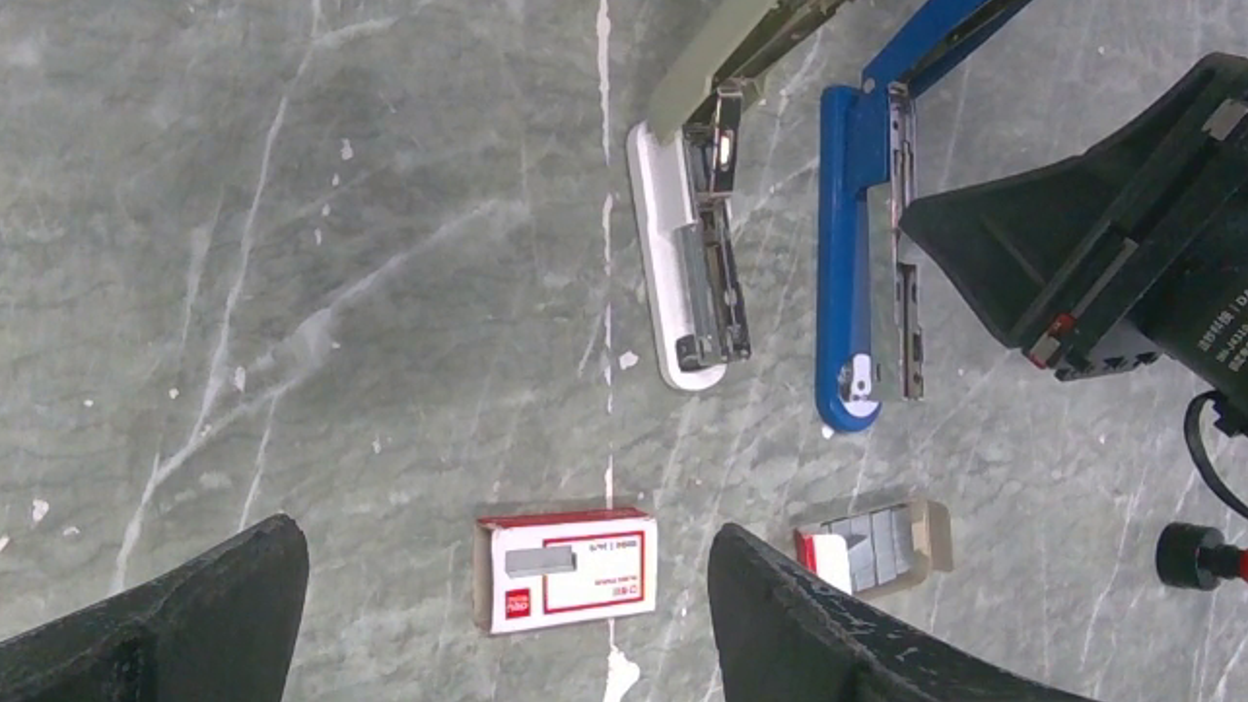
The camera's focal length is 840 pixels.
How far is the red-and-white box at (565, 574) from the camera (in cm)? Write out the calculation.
Real size: about 3.9 cm
Edge pixels: (561, 514), (569, 622)
Size in the image = sqrt((569 - 561)^2 + (622 - 514)^2) = 108 px
Distance = focal length * real size / size in the image = 840 * 3.9 / 108 = 30.3 cm
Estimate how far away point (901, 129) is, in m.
0.356
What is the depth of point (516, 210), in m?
0.304
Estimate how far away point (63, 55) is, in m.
0.236
